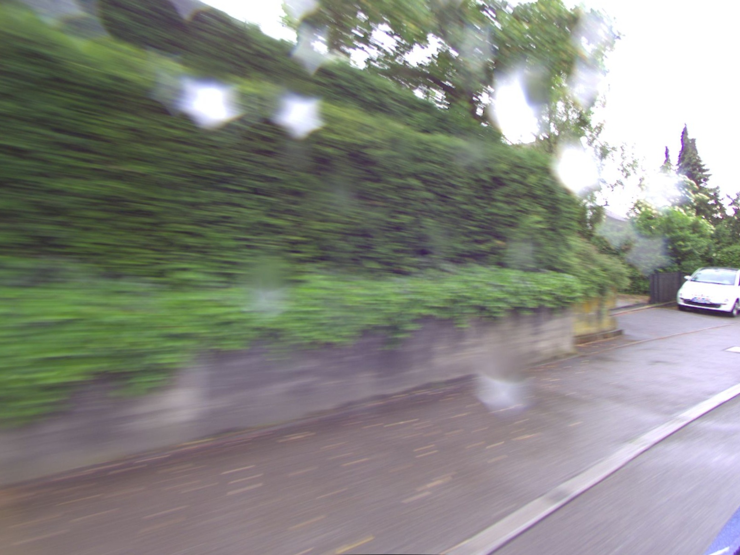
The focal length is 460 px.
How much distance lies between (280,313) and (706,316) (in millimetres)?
13678

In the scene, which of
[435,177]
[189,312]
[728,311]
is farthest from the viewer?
[728,311]

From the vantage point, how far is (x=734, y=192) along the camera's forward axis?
18423 mm

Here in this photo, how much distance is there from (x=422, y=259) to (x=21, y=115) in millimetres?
4675

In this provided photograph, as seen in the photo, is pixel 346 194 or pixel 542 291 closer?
pixel 346 194

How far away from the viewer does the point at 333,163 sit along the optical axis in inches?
206

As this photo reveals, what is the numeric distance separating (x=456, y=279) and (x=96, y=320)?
13.5 feet

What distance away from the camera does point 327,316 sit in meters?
4.70

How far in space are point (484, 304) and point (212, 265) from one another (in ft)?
11.6

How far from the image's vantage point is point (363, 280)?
5.71 metres

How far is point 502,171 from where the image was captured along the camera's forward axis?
7.26m

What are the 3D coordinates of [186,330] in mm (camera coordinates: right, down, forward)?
(-1491, 414, 3818)

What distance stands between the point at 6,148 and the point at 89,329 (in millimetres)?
1407

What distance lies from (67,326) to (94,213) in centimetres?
97

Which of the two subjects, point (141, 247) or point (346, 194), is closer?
point (141, 247)

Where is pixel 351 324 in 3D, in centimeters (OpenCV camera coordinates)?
(-19, 48, 482)

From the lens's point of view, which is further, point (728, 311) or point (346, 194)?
point (728, 311)

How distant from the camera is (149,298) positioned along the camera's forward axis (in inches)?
154

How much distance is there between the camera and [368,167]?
221 inches

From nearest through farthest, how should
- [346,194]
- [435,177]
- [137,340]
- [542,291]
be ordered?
[137,340] → [346,194] → [435,177] → [542,291]

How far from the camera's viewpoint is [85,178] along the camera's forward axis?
3806 millimetres

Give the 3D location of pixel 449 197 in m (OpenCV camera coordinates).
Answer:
(1.19, -1.15, 6.76)

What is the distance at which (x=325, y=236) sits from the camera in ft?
17.5
